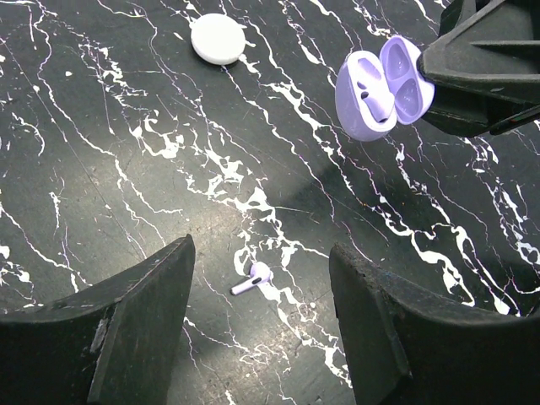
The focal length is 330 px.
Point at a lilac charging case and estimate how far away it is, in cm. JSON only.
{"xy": [383, 90], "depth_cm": 17.4}
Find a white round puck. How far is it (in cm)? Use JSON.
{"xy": [218, 38], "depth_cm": 29.7}
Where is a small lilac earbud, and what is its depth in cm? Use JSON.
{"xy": [261, 274], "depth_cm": 25.0}
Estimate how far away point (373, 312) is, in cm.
8.7
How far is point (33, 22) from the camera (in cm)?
27.2
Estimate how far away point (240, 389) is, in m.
0.232
